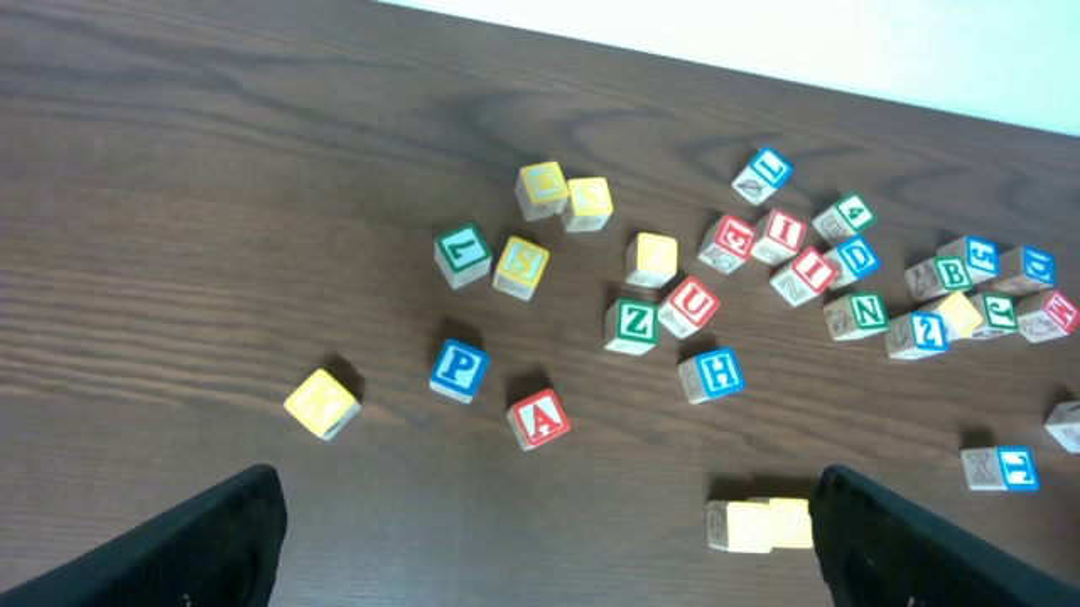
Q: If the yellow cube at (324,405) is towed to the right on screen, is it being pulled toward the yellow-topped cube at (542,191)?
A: yes
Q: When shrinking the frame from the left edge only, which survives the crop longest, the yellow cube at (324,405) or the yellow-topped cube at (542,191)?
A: the yellow-topped cube
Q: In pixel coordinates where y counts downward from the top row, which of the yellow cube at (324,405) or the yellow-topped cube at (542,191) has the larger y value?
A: the yellow cube
